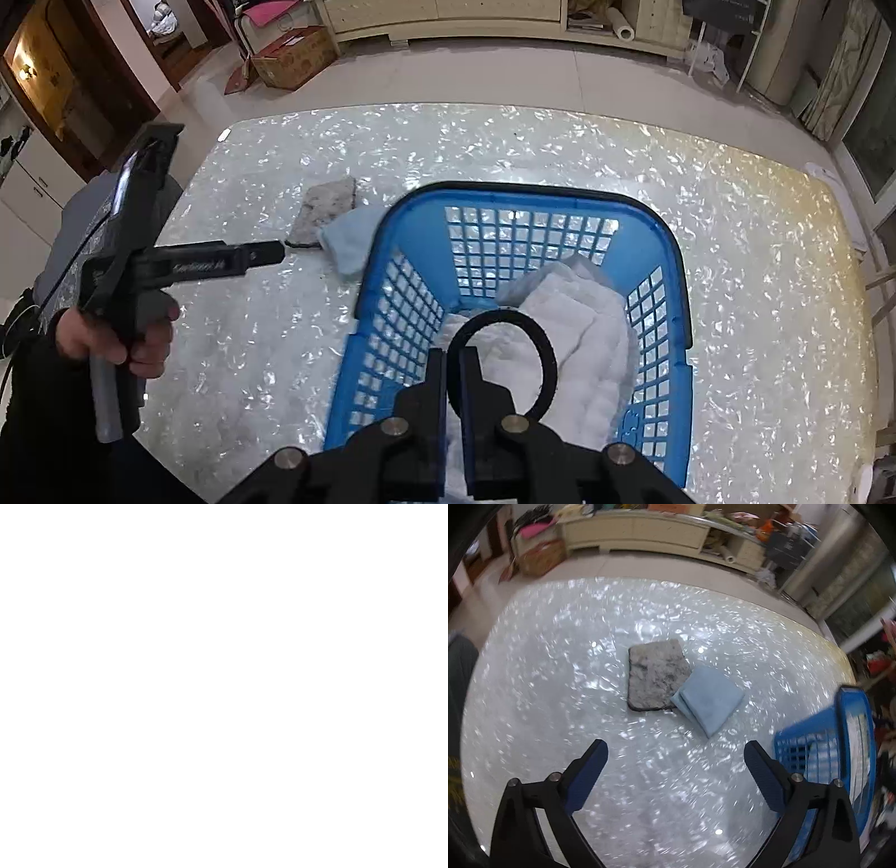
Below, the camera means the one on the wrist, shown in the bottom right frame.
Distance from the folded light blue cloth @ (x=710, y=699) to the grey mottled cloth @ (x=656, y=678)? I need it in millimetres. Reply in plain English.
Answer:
distance from the grey mottled cloth @ (x=656, y=678) to the folded light blue cloth @ (x=710, y=699) is roughly 70 millimetres
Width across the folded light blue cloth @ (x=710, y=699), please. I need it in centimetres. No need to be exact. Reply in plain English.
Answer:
The physical width of the folded light blue cloth @ (x=710, y=699) comes out to 7 centimetres.
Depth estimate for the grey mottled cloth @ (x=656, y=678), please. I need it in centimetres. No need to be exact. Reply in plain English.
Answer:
From the viewpoint of this photo, the grey mottled cloth @ (x=656, y=678) is 20 centimetres away.
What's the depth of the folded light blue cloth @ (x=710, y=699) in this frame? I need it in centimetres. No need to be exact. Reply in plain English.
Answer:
In camera coordinates, the folded light blue cloth @ (x=710, y=699) has a depth of 21 centimetres.
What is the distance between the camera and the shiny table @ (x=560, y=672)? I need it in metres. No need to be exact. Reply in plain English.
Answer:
The distance from the camera to the shiny table @ (x=560, y=672) is 0.19 metres.
